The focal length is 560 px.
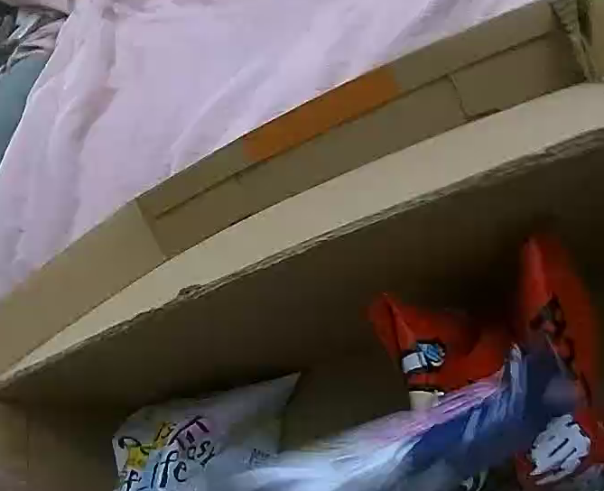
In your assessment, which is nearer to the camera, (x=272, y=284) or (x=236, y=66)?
(x=272, y=284)

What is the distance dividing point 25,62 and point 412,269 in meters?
0.761

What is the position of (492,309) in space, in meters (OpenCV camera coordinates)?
(0.059, 0.018, 0.165)

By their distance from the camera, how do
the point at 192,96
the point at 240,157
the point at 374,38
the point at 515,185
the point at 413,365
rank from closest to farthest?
the point at 515,185, the point at 413,365, the point at 240,157, the point at 374,38, the point at 192,96

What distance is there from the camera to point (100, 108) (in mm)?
594

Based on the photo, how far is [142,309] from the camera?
0.169 meters

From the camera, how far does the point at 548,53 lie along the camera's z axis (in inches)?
10.18

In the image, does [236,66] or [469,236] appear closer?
[469,236]

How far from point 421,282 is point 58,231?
415 millimetres

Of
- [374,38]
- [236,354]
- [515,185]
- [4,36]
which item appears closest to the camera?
[515,185]

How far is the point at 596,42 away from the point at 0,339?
29.4cm

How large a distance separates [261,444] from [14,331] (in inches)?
4.91

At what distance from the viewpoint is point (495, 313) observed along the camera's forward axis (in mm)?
163

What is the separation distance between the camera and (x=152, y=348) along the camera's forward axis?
0.608ft

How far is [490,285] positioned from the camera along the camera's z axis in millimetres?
162

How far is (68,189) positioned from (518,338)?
476 millimetres

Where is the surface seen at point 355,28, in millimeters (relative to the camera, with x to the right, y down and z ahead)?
(57, -220, 530)

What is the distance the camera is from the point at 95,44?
0.642 m

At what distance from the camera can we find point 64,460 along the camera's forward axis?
219mm

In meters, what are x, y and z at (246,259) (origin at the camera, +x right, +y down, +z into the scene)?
(-0.015, 0.004, 0.154)

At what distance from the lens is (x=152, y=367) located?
0.662ft
